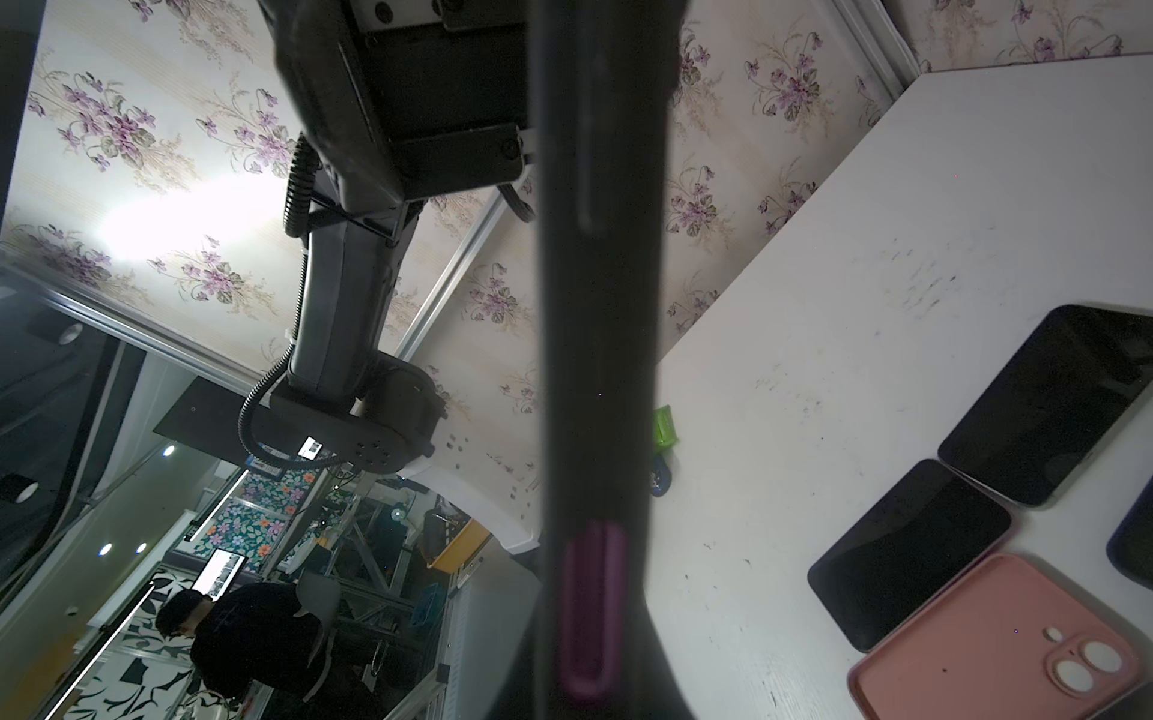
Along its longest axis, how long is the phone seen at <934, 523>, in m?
About 0.144 m, I think.
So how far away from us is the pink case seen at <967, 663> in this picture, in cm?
Maybe 26.6 cm.
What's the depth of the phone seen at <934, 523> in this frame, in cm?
It's 31.3 cm away.
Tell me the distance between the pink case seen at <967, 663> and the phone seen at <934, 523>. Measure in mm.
Around 85 mm.
